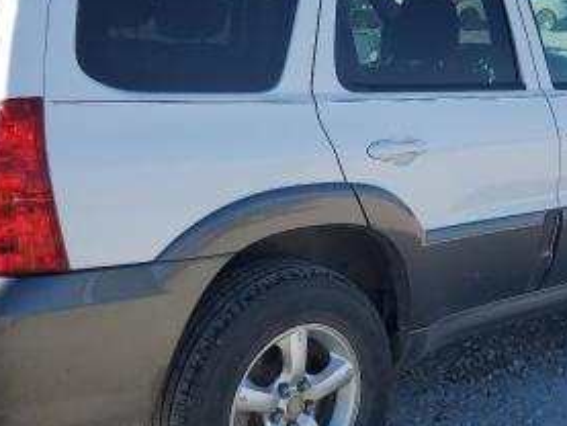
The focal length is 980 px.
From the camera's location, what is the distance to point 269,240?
9.69ft

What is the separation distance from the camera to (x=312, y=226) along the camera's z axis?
2.94m

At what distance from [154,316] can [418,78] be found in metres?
1.27

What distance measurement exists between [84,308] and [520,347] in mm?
2569

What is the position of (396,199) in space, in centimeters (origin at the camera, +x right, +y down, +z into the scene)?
(36, -4, 311)

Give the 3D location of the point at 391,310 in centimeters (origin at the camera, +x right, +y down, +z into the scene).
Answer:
(37, 33, 338)

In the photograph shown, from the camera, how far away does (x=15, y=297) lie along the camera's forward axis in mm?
2398

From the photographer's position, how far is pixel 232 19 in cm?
284

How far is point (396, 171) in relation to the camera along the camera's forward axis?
3098mm

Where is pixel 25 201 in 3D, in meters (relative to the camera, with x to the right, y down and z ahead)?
(-0.62, -0.03, 2.40)

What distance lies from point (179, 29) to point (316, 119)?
49 cm

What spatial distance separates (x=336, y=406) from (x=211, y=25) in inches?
49.0

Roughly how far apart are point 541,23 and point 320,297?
1.53 metres

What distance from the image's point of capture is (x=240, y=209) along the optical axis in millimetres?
2710

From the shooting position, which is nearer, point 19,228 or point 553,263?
point 19,228

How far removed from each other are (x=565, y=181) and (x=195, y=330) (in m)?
1.66

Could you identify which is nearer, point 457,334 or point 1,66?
point 1,66

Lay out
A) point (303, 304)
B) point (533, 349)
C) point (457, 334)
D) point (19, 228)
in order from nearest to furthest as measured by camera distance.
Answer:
1. point (19, 228)
2. point (303, 304)
3. point (457, 334)
4. point (533, 349)

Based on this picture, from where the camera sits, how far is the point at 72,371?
2.51 meters

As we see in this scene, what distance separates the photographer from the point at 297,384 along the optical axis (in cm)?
297

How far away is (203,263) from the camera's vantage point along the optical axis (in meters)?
2.66

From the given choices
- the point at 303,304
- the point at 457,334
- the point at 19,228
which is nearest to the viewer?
the point at 19,228

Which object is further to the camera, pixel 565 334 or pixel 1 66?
pixel 565 334
